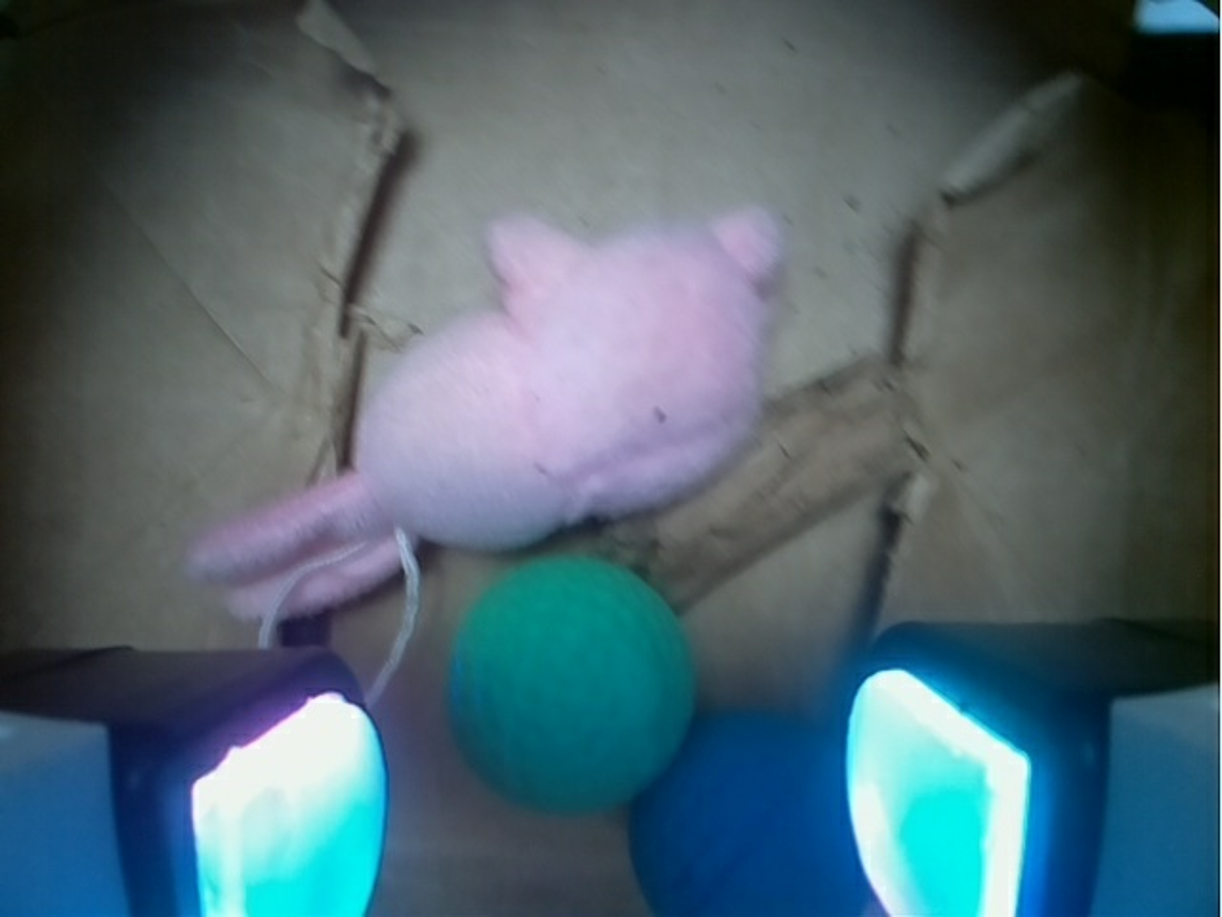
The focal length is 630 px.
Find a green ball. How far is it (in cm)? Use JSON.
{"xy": [569, 667], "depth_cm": 8.9}
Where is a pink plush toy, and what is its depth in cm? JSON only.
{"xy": [592, 400], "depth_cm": 8.3}
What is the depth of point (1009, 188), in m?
0.106
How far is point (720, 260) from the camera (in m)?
0.085
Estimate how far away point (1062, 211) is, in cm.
10.9
